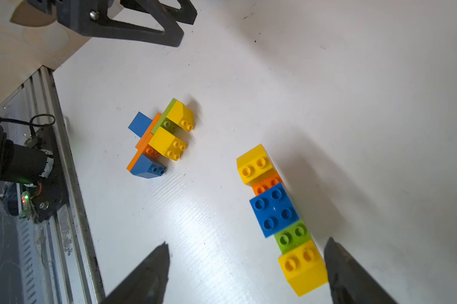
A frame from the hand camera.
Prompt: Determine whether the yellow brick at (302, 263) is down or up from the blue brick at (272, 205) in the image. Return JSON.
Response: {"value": "down"}

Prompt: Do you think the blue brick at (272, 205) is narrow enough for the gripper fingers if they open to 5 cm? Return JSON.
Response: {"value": true}

